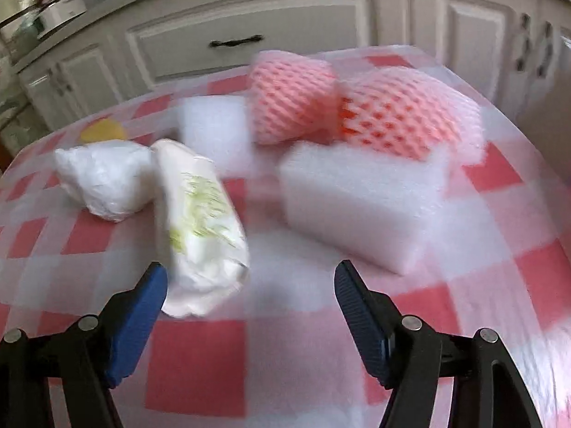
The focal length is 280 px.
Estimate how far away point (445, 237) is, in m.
0.147
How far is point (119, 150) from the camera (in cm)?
19.8
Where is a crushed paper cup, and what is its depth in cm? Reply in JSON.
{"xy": [201, 232], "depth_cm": 13.7}
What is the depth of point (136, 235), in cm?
20.7
